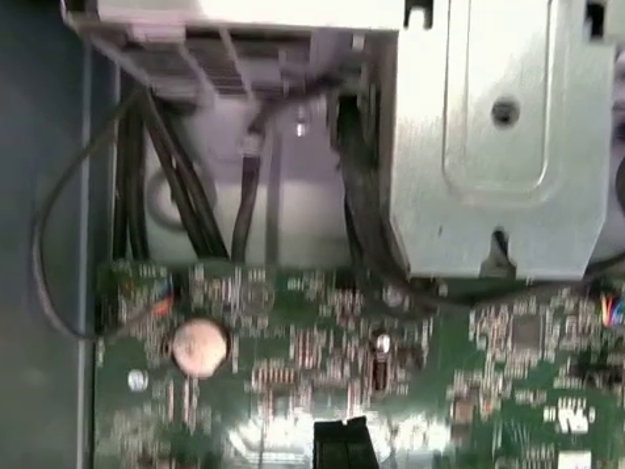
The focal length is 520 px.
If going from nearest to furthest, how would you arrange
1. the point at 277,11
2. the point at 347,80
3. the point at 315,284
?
the point at 277,11
the point at 347,80
the point at 315,284

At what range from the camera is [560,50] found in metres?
0.11

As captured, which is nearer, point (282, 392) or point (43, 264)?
point (43, 264)

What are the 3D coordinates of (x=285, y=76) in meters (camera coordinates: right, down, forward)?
(-0.008, -0.049, 0.162)

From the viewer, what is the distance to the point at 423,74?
0.11 m

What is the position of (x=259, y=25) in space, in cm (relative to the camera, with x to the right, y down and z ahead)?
(-1.2, -4.7, 11.5)

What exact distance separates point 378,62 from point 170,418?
149mm

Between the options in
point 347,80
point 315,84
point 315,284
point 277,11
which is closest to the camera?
point 277,11

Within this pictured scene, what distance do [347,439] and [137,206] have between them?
12.3 centimetres

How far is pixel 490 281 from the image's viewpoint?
194 mm

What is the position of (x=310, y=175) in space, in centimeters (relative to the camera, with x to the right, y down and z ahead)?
(-0.1, -2.3, 20.7)

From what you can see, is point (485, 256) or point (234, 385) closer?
point (485, 256)

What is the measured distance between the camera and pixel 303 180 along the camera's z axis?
0.21 metres

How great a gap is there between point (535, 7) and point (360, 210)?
0.193 ft

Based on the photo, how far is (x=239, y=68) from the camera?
155 mm

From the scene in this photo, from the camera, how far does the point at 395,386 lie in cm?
19.8

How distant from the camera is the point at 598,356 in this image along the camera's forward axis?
19.9 cm

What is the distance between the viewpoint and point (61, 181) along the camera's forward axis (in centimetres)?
15.9

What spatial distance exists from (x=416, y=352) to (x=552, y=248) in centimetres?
9.3

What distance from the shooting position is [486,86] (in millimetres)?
112

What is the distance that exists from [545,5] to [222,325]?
0.472 ft

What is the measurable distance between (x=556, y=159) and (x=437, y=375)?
0.363 ft

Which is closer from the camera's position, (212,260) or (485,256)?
(485,256)
